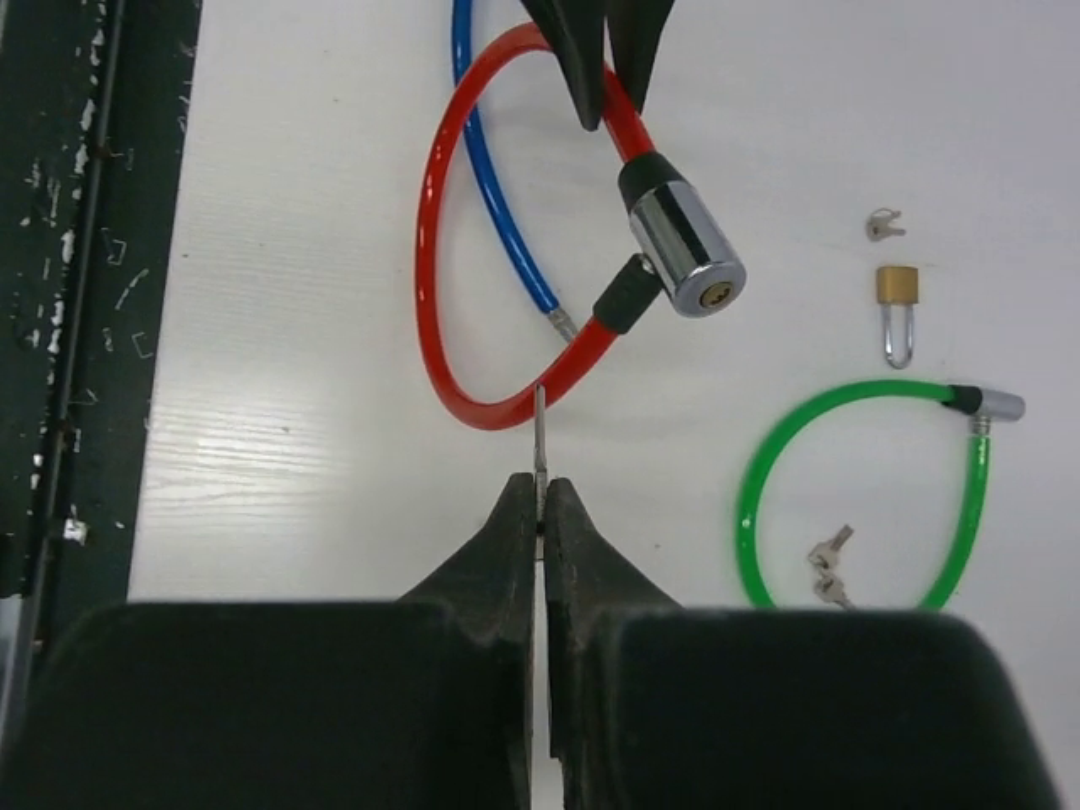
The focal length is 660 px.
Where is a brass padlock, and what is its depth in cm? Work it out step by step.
Location: (898, 282)
Edge pixels: (896, 265), (902, 367)
Size in the image = sqrt((902 - 896)**2 + (367 - 265)**2) = 102 px
True size ~ 7.4 cm
Depth = focal length * true size / size in the image = 660 * 7.4 / 102 = 47.9 cm
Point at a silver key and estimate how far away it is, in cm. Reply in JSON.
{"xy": [822, 557], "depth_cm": 44.7}
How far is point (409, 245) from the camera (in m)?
0.382
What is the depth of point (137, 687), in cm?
3.2
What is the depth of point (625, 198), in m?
0.223
